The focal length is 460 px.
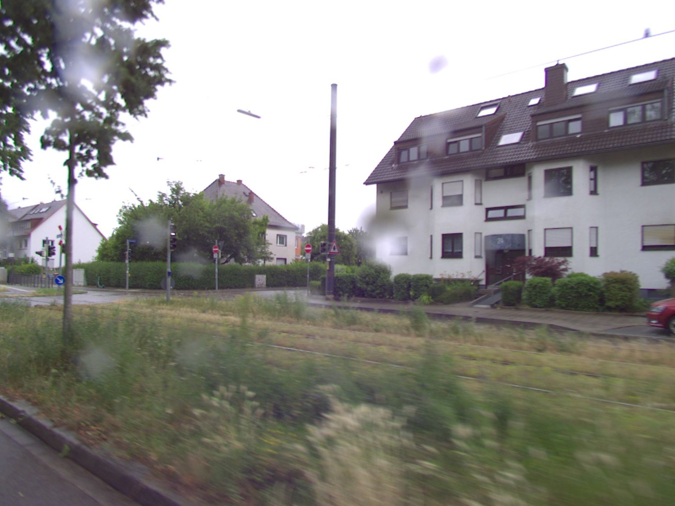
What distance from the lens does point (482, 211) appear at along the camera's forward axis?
80.2 feet

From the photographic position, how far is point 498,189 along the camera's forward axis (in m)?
24.1

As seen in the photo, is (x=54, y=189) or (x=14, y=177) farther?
(x=14, y=177)

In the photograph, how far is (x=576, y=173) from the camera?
21.4m

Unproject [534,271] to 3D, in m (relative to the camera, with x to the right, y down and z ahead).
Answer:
(8.47, 0.78, 20.20)

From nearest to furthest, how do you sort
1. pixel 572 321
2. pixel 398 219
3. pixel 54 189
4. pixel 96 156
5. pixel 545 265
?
pixel 96 156, pixel 54 189, pixel 572 321, pixel 545 265, pixel 398 219

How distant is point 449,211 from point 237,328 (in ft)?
54.2

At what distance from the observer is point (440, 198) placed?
25.5m

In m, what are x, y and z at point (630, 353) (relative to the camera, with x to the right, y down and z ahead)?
(5.21, 1.74, 8.41)

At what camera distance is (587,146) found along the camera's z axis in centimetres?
2119

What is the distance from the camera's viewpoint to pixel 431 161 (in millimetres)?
26477

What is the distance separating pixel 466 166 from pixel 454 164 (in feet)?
2.69

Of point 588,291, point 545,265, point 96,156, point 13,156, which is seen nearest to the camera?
point 96,156

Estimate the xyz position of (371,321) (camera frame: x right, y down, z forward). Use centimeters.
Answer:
(91, 183, 1251)

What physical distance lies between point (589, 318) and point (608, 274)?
2.89 meters

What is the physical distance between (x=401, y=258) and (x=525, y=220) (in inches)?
287

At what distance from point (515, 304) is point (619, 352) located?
34.7 feet

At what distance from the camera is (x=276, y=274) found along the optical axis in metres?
38.7

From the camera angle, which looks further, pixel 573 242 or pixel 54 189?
pixel 573 242

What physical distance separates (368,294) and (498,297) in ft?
20.1

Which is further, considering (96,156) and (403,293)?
(403,293)

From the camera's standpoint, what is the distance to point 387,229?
2833 centimetres

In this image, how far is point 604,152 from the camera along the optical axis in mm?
21437
